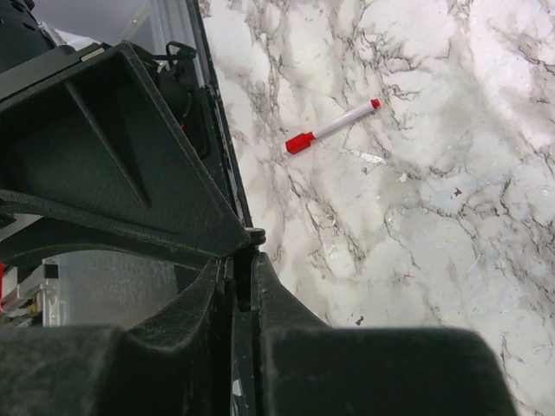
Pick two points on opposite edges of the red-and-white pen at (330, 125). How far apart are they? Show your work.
Actual size ≈ 10.4 cm
Edges: (286, 149), (377, 100)
Apparent size = √((377 - 286)² + (149 - 100)²) = 103 px
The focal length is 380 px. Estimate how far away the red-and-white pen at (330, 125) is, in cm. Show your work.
Depth = focal length × actual size / apparent size = 380 × 10.4 / 103 = 38.4 cm
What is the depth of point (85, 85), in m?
0.126
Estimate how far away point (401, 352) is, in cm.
3.3
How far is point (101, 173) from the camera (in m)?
0.129
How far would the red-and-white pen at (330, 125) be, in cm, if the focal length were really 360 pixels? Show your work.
Depth = focal length × actual size / apparent size = 360 × 10.4 / 103 = 36.3 cm
